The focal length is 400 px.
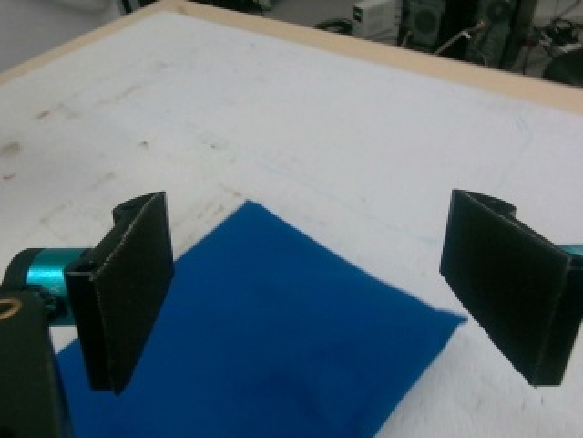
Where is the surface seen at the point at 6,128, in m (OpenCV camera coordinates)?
(-0.333, -0.105, 0.439)

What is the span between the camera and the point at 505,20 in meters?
1.488

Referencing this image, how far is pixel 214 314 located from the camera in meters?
0.248

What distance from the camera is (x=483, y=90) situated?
39.3cm

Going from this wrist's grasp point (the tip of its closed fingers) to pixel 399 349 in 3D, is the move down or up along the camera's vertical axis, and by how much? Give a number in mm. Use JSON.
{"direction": "down", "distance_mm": 64}

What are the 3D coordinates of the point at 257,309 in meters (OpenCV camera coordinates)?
(-0.021, 0.056, 0.247)

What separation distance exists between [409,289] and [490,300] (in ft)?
0.557

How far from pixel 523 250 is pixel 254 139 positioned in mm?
319

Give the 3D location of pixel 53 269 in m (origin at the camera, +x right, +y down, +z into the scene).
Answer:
(-0.047, 0.010, 0.075)

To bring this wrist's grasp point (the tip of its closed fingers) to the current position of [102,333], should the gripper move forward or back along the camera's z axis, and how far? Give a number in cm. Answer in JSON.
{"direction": "back", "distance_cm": 4.3}

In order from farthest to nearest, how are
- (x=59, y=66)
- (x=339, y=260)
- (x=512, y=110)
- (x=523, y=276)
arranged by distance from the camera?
(x=59, y=66) > (x=512, y=110) > (x=339, y=260) > (x=523, y=276)

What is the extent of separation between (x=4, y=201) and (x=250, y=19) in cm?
41.8

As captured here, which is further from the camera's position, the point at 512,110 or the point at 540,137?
the point at 512,110

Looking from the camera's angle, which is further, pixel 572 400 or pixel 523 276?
pixel 572 400

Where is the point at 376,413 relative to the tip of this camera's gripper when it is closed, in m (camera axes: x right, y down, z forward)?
(0.040, 0.091, 0.088)

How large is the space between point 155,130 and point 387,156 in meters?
0.234

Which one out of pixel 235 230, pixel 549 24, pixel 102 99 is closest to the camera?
pixel 235 230

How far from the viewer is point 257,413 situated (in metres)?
0.205

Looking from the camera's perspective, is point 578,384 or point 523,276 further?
point 578,384

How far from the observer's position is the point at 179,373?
0.736ft

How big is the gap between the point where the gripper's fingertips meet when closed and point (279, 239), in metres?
0.169

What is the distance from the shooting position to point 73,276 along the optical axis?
0.067 meters

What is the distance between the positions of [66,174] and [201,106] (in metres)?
0.154

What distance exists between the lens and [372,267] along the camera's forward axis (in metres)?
0.266

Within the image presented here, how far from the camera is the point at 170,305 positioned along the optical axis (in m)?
0.255

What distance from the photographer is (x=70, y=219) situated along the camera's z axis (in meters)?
0.322

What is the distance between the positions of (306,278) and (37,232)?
23.1cm
